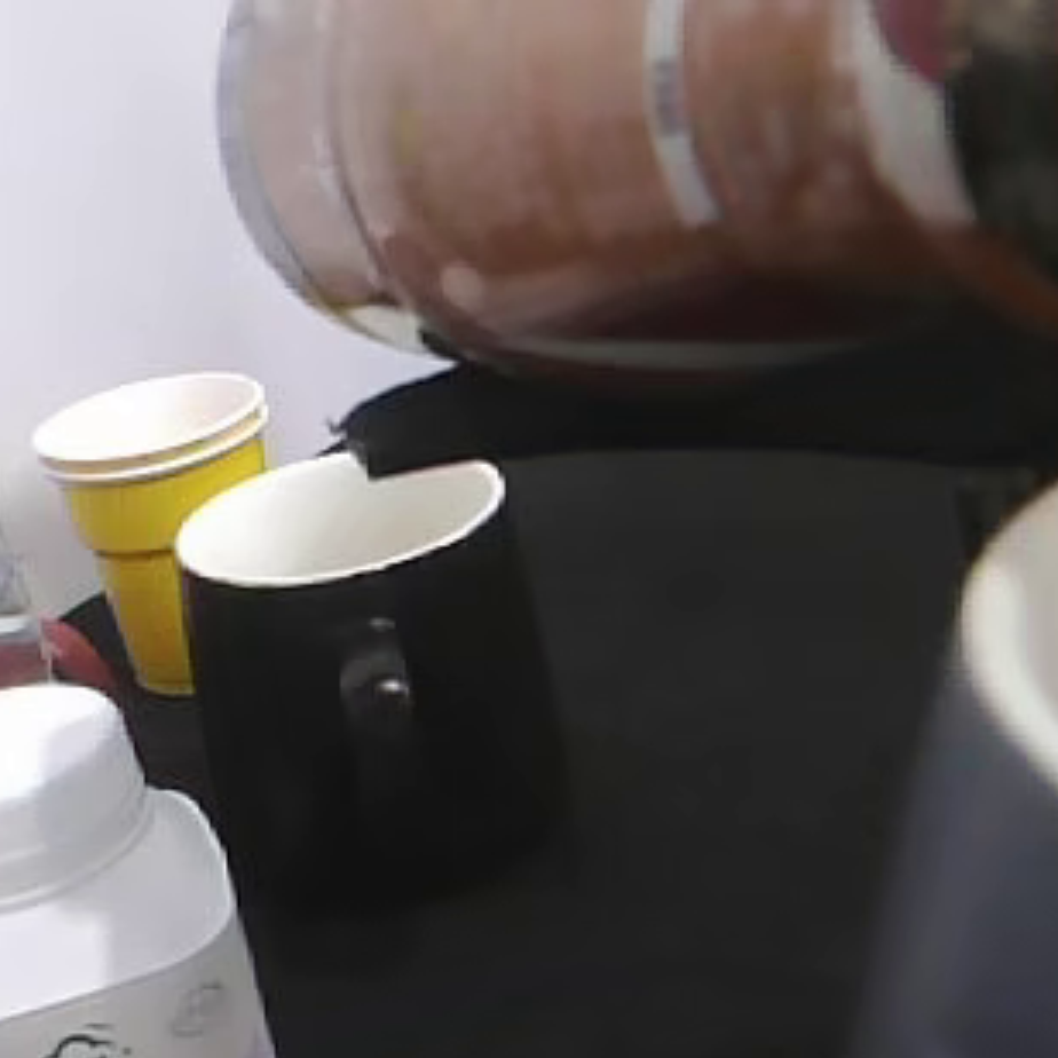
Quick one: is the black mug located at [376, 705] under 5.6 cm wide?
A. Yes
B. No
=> B.
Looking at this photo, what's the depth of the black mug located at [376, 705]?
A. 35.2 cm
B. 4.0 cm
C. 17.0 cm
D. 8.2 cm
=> A.
